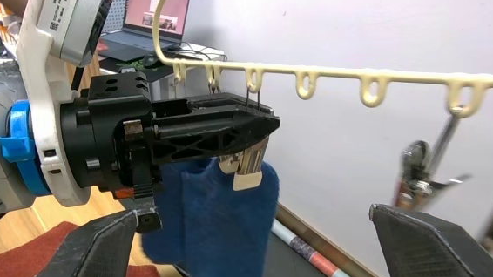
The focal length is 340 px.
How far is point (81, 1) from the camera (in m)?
0.144
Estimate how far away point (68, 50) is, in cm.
14.9
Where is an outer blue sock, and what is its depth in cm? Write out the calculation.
Pixel: (227, 222)
Edges: (185, 230), (269, 230)
Size in pixels = 269 − 185 = 84 px
Real size ≈ 7.1 cm
Depth = focal length × real size / size in pixels = 340 × 7.1 / 84 = 28.7 cm
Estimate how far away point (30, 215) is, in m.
0.451
